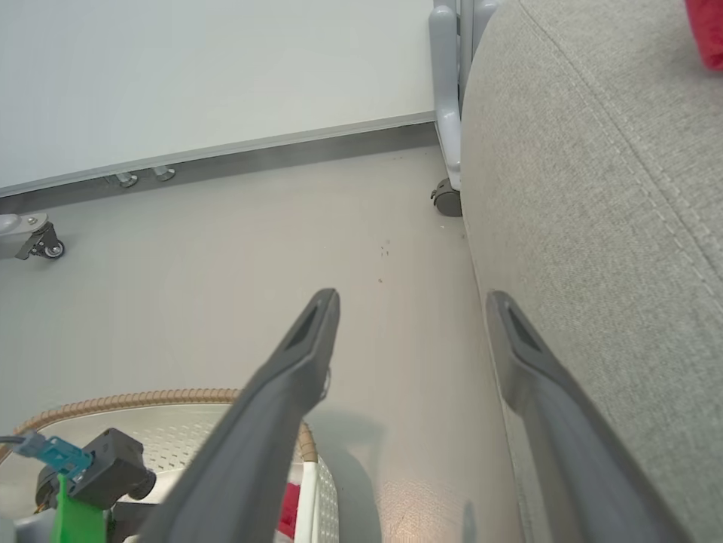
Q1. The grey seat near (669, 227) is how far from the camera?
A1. Estimated at 121 mm.

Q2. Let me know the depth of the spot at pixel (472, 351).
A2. The camera is 443 mm from the spot at pixel (472, 351).

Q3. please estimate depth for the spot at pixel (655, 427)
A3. Its depth is about 110 mm.

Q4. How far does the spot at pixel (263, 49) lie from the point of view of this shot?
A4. It's about 581 mm away.

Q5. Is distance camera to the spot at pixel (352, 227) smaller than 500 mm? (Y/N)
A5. N

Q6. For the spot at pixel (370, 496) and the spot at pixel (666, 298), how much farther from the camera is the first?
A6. The spot at pixel (370, 496) sits 263 mm further back.

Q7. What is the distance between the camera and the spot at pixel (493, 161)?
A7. Looks like 254 mm.

